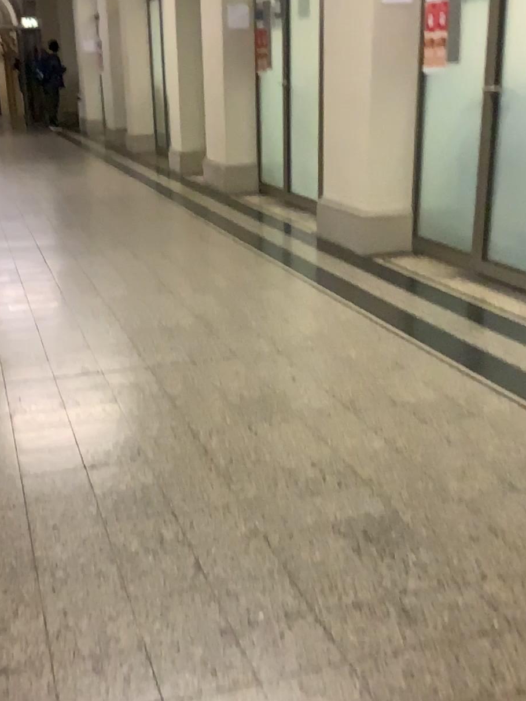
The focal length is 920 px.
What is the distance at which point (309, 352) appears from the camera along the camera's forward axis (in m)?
4.19

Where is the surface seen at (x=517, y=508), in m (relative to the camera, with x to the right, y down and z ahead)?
(0.74, 0.46, 2.65)

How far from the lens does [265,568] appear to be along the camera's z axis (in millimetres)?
2332

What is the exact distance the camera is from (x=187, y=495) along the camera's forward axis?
2752 mm

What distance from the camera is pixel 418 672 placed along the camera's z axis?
6.27 ft

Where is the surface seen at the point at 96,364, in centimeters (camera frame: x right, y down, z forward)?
(-72, 6, 399)

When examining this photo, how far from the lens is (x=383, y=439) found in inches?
125

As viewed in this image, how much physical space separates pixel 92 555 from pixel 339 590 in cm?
66

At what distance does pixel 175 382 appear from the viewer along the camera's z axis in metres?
3.77

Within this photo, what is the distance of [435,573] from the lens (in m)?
2.31

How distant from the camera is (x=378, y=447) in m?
3.11

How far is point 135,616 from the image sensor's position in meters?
2.12

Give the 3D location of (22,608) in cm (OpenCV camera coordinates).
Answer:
(-57, 62, 216)
